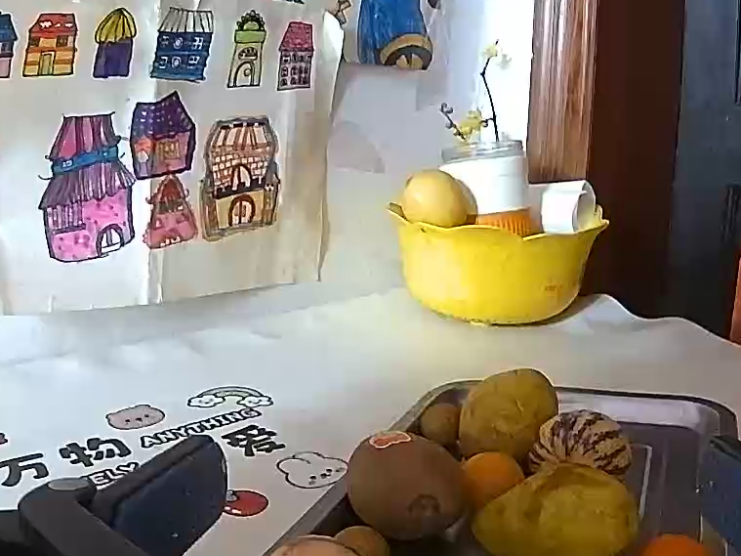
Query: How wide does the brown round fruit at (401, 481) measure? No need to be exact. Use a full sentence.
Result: The real-world width of the brown round fruit at (401, 481) is close to 5 centimetres.
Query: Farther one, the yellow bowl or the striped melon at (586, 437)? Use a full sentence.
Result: Comparing the striped melon at (586, 437) and the yellow bowl, the more distant object is the yellow bowl.
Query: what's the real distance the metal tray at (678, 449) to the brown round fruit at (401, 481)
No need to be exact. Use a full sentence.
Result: Taking depth into account, the metal tray at (678, 449) and the brown round fruit at (401, 481) are 19 centimetres apart.
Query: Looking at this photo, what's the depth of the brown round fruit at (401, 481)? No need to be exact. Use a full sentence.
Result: Along the camera's viewing axis, the brown round fruit at (401, 481) is 32 centimetres out.
